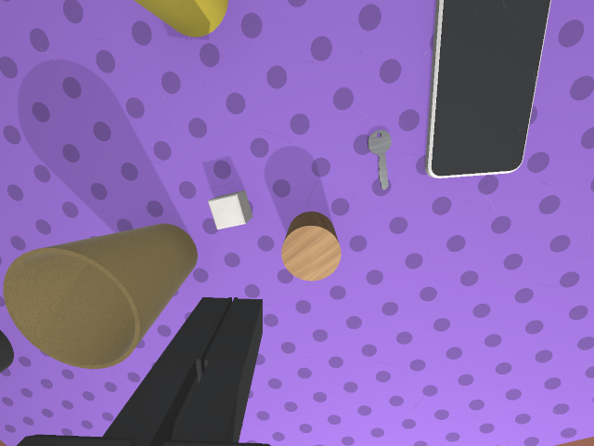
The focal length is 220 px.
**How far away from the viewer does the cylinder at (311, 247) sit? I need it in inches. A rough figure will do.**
Judging by eye, the cylinder at (311, 247) is 7 inches from the camera.

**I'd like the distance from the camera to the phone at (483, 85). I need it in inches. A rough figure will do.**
Relative to the camera, the phone at (483, 85) sits at a depth of 7 inches.

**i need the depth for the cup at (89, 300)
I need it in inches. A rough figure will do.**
In this image, the depth of the cup at (89, 300) is roughly 7 inches.

